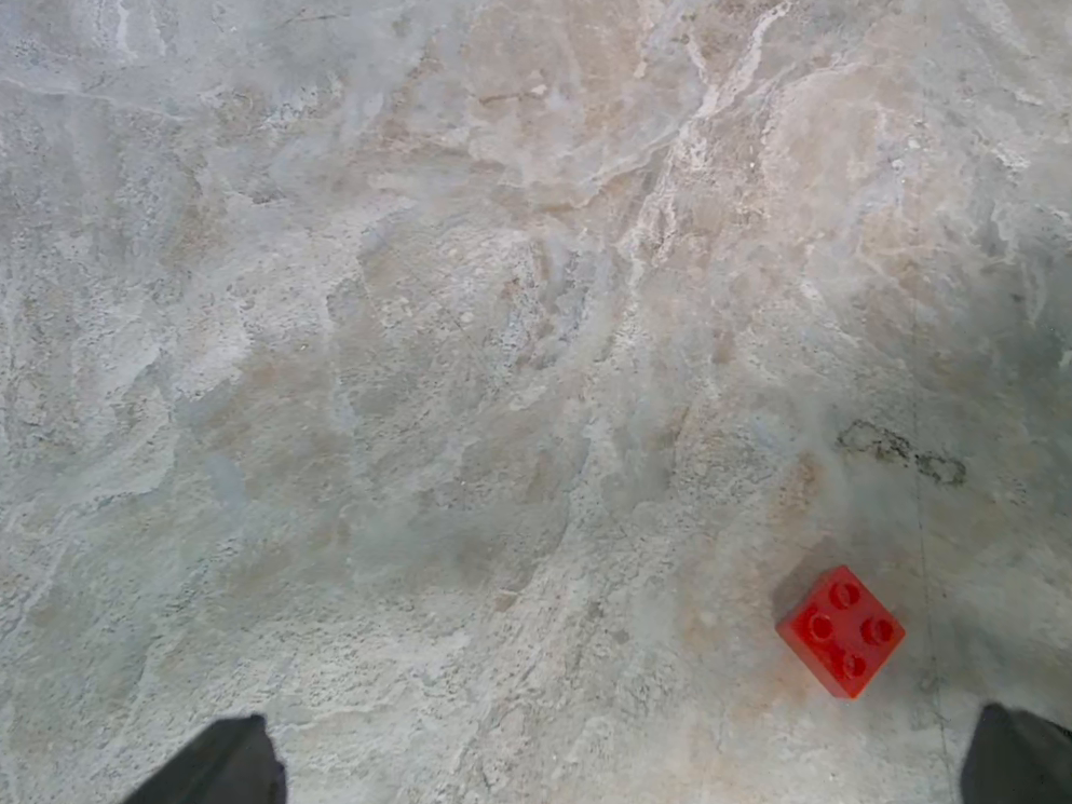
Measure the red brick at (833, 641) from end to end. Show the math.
Real span ≈ 3.5 cm
Endpoints: (808, 667), (877, 597)
Span in the image = √((877 − 808)² + (667 − 597)²) = 98 px
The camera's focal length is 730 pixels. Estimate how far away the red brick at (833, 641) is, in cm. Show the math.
Depth = focal length × real span / span in the image = 730 × 3.5 / 98 = 26.1 cm
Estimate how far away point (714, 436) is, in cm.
31.1
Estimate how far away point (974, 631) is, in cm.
28.8
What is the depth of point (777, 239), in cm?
34.7
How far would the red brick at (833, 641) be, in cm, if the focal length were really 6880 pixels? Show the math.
Depth = focal length × real span / span in the image = 6880 × 3.5 / 98 = 245.7 cm
